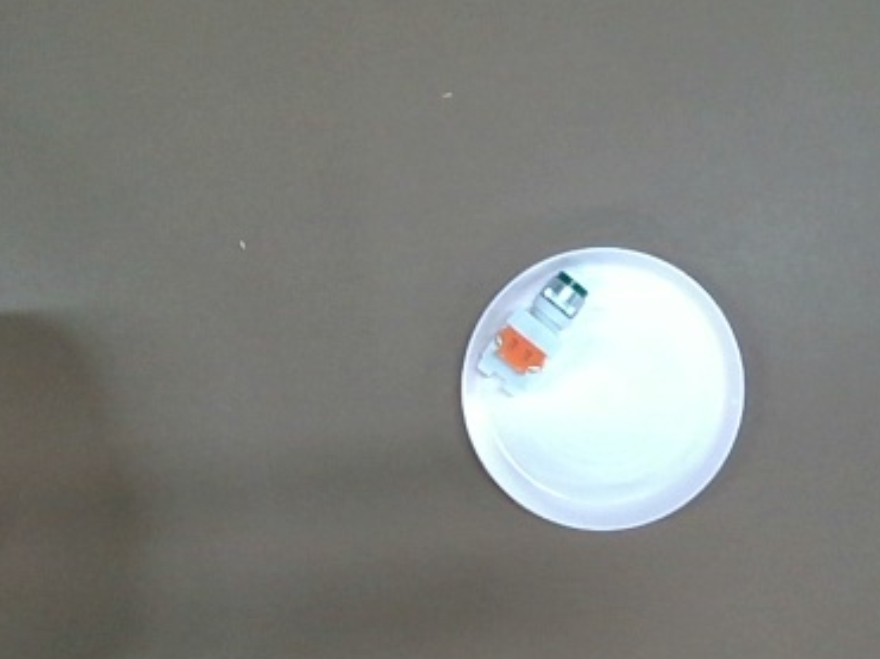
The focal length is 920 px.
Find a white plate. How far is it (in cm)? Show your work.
Location: (626, 427)
Opposite edges: (462, 388), (743, 388)
Size in the image = 743 - 462 = 281 px
Real size ~ 18.4 cm
Depth = focal length * real size / size in the image = 920 * 18.4 / 281 = 60.2 cm
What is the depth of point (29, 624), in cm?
64.3
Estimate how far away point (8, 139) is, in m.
0.602
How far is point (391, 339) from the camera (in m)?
0.615
